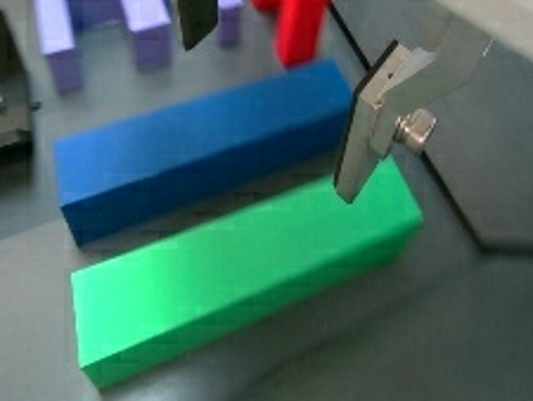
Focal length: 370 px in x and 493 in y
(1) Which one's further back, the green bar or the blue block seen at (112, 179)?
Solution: the blue block
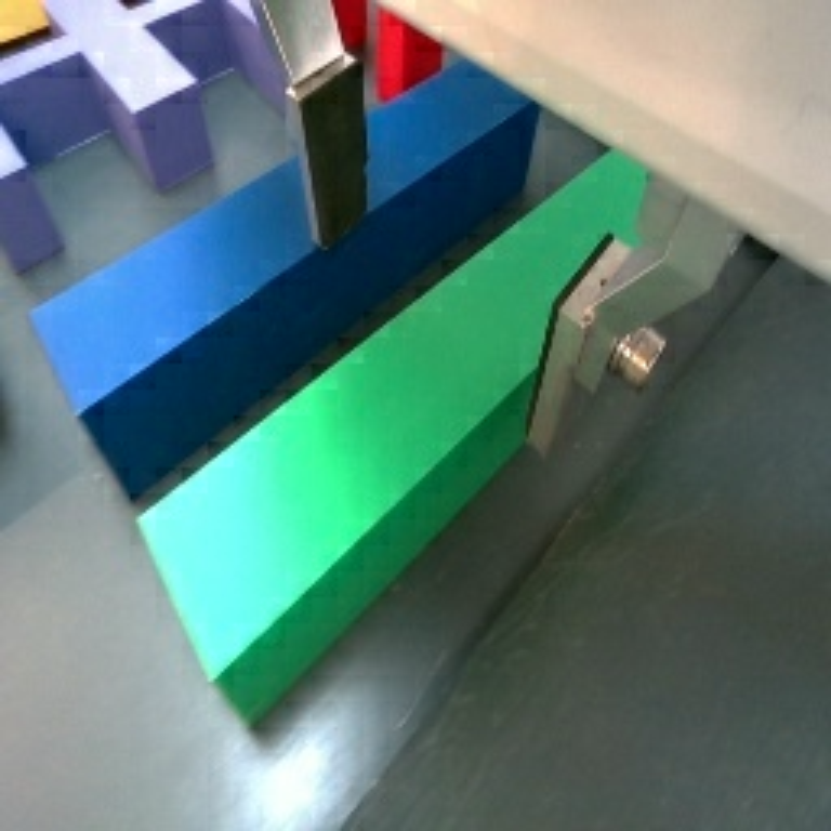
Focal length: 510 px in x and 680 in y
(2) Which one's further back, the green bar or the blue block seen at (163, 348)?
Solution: the blue block
